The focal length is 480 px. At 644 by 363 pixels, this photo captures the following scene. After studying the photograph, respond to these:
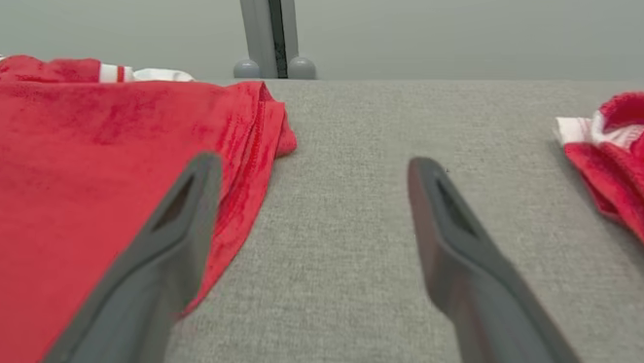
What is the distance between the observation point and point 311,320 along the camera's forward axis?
0.592 ft

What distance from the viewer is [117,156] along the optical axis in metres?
0.229

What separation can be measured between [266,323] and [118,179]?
0.335 ft

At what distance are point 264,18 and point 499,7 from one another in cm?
29.9

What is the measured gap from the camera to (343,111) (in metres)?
0.305

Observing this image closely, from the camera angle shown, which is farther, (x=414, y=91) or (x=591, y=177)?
(x=414, y=91)

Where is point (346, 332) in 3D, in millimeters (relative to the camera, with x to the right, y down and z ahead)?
(9, 54, 176)

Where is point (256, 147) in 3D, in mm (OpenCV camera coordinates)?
(-35, -18, 249)

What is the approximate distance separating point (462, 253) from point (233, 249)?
143 mm

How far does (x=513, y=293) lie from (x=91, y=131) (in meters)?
0.215

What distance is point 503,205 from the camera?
0.223m

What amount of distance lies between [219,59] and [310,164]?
17.55 inches

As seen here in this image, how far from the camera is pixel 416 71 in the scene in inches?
25.09

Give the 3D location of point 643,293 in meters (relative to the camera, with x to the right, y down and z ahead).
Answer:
(0.123, 0.043, 0.183)

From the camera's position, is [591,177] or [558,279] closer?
[558,279]

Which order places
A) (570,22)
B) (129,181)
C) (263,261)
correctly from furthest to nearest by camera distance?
(570,22) → (129,181) → (263,261)

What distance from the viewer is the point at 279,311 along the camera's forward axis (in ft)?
0.605

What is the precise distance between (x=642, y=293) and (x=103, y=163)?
23.8cm

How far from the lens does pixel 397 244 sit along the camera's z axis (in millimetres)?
207

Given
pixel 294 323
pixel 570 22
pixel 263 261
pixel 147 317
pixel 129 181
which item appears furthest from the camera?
pixel 570 22

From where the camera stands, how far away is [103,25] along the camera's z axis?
0.629 metres

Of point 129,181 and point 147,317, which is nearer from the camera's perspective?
point 147,317

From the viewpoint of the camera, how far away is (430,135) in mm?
274
